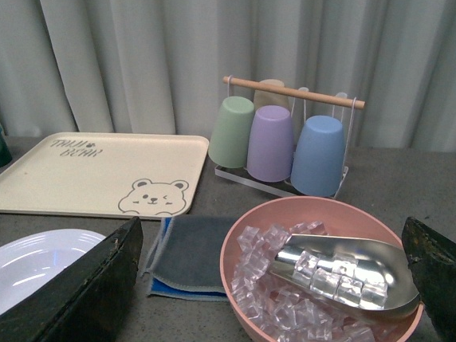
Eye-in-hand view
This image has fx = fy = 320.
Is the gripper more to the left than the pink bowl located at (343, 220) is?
Yep.
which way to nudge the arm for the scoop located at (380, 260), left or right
Right.
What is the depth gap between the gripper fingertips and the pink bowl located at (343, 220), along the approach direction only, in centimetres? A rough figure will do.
Approximately 23 centimetres.
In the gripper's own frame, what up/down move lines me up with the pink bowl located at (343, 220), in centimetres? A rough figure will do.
Down 20 centimetres.
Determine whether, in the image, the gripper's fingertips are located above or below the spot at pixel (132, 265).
Above.
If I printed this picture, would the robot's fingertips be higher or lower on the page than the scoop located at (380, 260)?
Higher.
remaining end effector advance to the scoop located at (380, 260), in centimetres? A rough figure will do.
Approximately 15 centimetres.
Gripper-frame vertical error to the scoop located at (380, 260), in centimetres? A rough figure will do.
Down 18 centimetres.
